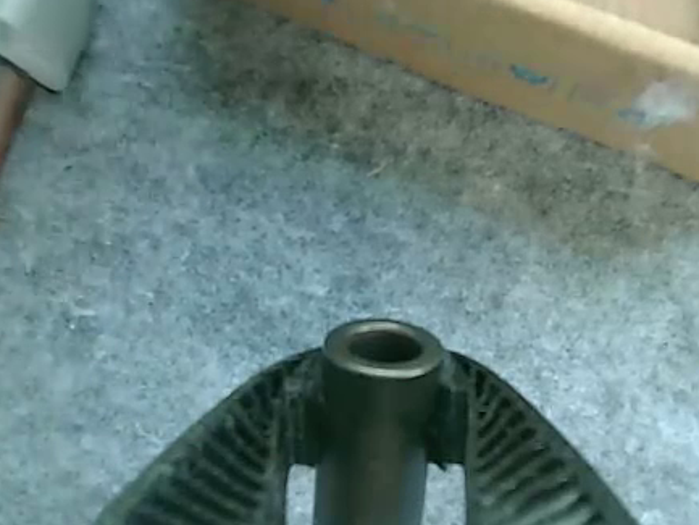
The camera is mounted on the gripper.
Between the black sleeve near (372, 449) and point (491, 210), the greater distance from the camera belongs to point (491, 210).
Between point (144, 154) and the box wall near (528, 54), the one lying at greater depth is point (144, 154).
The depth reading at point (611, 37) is 0.12 m.
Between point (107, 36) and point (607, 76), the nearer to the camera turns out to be point (607, 76).
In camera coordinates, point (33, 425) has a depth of 0.17 m.
